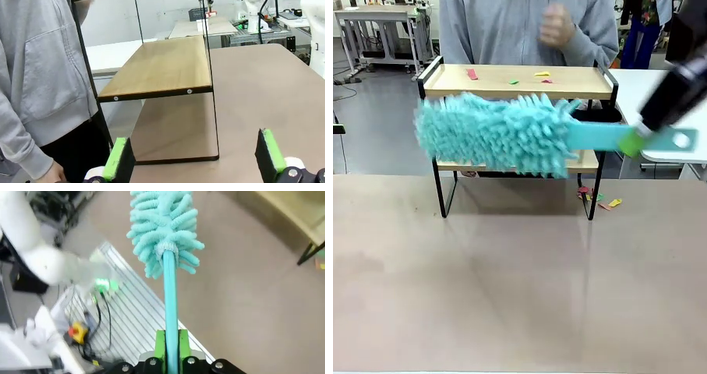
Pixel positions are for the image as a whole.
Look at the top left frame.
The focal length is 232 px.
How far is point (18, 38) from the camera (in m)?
0.418
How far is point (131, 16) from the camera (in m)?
3.622
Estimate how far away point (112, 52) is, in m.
1.420
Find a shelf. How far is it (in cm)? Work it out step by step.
Pixel: (164, 66)
Edge pixels: (116, 72), (208, 61)
Size in pixels = sqrt((208 - 116)^2 + (72 - 61)^2) = 93 px
Physical size ≈ 19.5 cm
Depth = focal length * physical size / size in pixels = 232 * 19.5 / 93 = 48.6 cm
